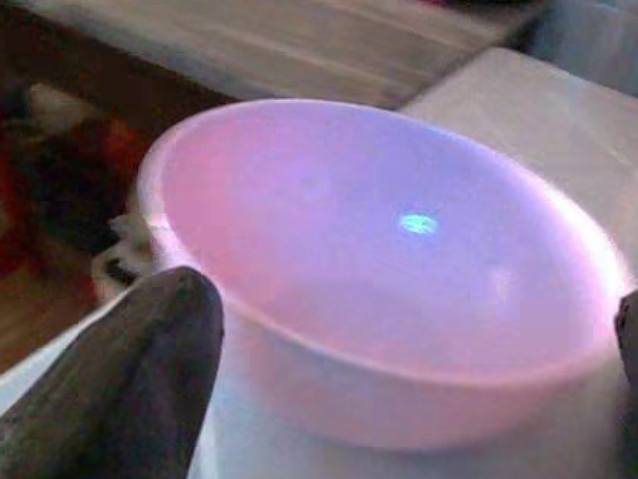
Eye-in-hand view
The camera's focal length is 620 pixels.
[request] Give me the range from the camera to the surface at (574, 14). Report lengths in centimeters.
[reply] Approximately 84.3 centimeters
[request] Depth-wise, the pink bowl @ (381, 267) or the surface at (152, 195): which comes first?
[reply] The surface at (152, 195)
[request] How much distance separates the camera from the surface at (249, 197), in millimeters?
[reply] Approximately 215 millimeters
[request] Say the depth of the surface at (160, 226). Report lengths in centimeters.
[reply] Approximately 15.7 centimeters
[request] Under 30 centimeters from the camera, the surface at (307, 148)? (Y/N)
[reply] Y
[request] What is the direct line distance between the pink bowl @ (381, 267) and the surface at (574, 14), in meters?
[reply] Approximately 0.768 meters
